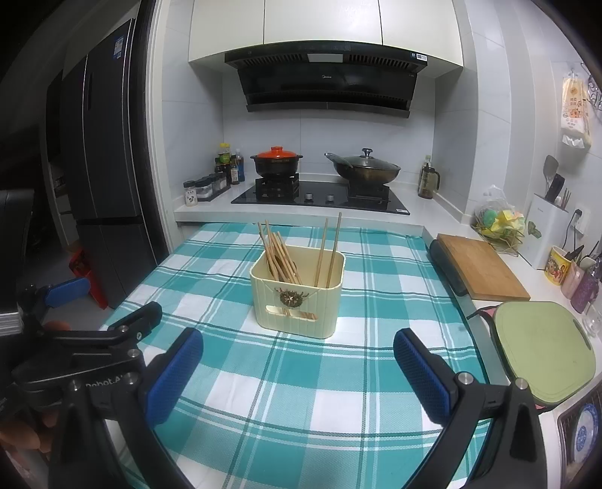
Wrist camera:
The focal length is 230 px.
i need the depth for the cream utensil box seen at x=297, y=303
No need to be exact. Tell me briefly. -> 385 millimetres or so.
i need the depth for point x=196, y=409
No need to be exact. Tell me briefly. -> 284 millimetres or so.
i need the depth for the teal checked tablecloth seen at x=286, y=376
No need to be exact. Tell me briefly. -> 352 millimetres or so.
i need the depth for the wooden cutting board seen at x=482, y=265
No need to be exact. Tell me briefly. -> 479 millimetres or so.
i need the depth for point x=495, y=283
No need to be exact. Tell me briefly. -> 412 millimetres or so.
i need the depth for point x=151, y=260
No need to be exact. Tell me briefly. -> 988 millimetres or so.
